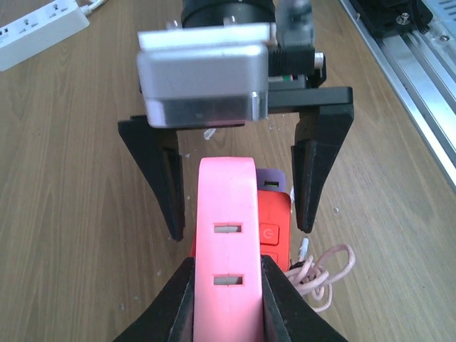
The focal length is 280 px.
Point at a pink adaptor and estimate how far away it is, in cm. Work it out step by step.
Pixel: (229, 291)
Endpoints: (196, 249), (259, 249)
Span in the image = 259 − 196 = 63 px
Physical span ≈ 1.6 cm
Distance from the camera = focal length × physical span / span in the image = 280 × 1.6 / 63 = 7.1 cm
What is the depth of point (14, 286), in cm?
27.7
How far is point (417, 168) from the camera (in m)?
0.264
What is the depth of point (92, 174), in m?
0.320
